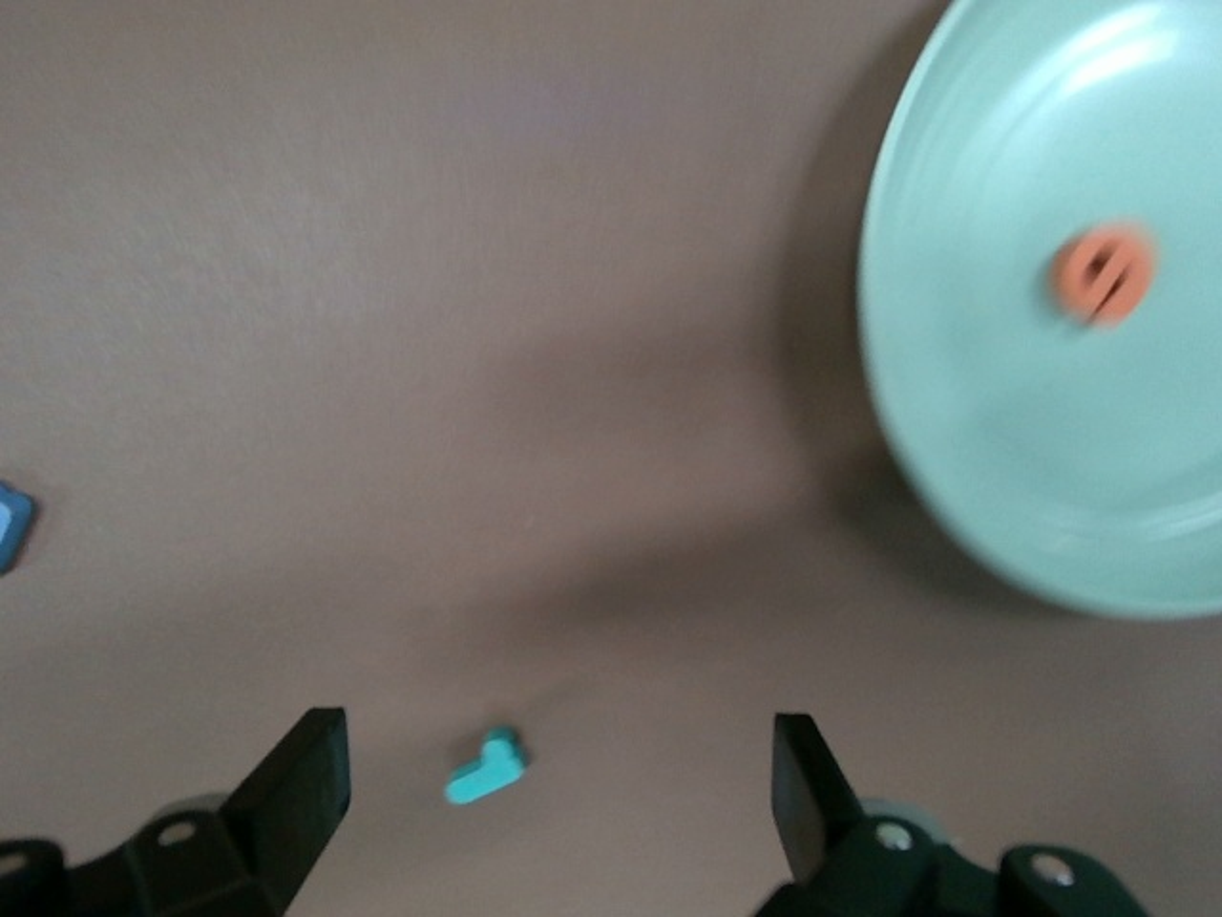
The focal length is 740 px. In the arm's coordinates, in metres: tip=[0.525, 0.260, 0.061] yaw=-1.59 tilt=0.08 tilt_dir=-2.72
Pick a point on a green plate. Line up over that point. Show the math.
Green plate: pixel (1058, 440)
Spot straight below the gripper: (571, 613)
Offset right in the picture ≈ 0.147 m
Offset up in the picture ≈ 0.052 m
Picture right, in the arm's axes = (cos(yaw), sin(yaw)) = (cos(-1.59), sin(-1.59)) = (-0.019, -1.000)
Picture up, in the arm's axes = (-sin(yaw), cos(yaw)) = (1.000, -0.019)
Move = offset right * picture right + offset up * picture up = 0.147 * (-0.019, -1.000) + 0.052 * (1.000, -0.019) = (0.049, -0.148) m
Target = tip + move = (0.525, 0.260) + (0.049, -0.148) = (0.574, 0.112) m
Distance to move = sqrt(0.049^2 + (-0.148)^2) = 0.156 m
Already lined up (within 0.02 m)? 0.156 >= 0.02, so no
